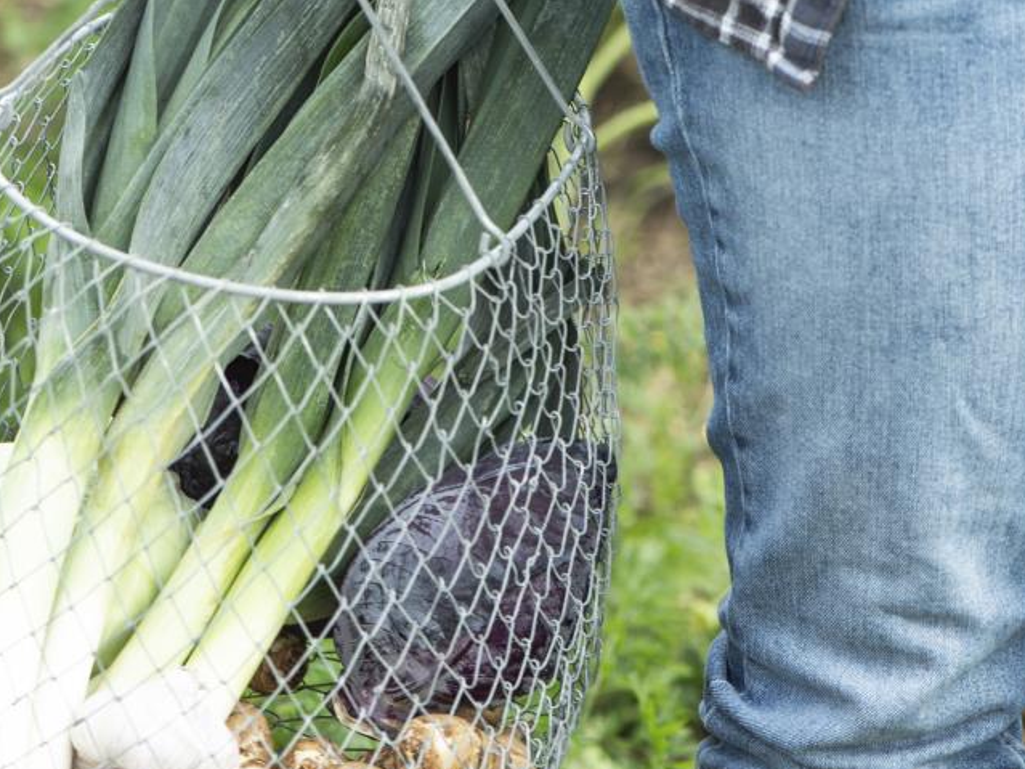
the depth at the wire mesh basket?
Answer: Approx. 5.1 ft
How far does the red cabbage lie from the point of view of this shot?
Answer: Approx. 5.0 ft
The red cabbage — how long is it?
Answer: Approx. 0.5 ft
